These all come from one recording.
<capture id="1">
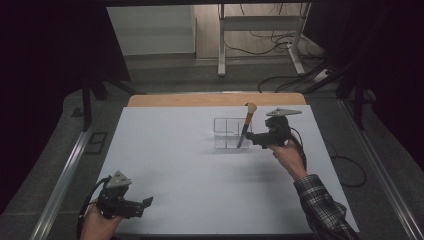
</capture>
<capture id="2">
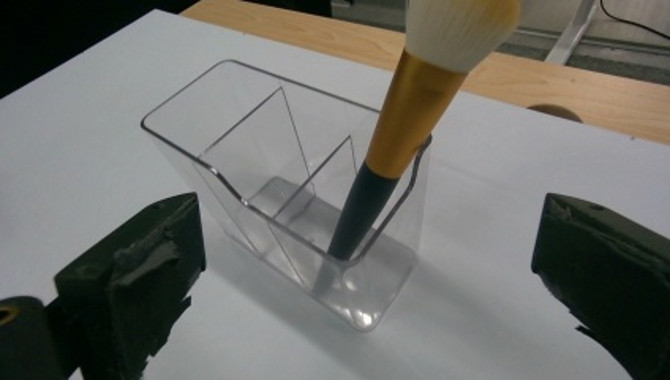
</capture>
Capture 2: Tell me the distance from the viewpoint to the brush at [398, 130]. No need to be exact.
about 122 millimetres
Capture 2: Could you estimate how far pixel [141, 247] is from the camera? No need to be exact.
about 65 millimetres
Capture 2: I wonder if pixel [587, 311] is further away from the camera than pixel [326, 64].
no
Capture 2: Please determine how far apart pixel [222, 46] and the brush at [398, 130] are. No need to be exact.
about 364 millimetres
